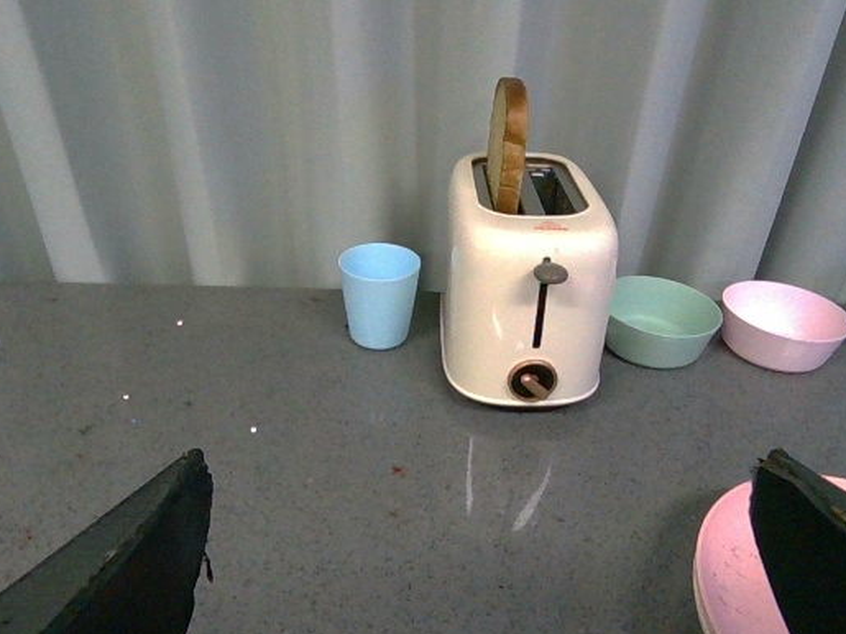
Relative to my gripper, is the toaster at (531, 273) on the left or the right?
Right
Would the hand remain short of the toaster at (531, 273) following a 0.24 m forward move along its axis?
Yes
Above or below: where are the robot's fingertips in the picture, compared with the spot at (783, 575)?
Above
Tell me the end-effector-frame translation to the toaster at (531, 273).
0.073 m to the right, 0.130 m down and 0.360 m forward
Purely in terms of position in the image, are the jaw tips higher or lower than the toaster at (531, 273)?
Lower
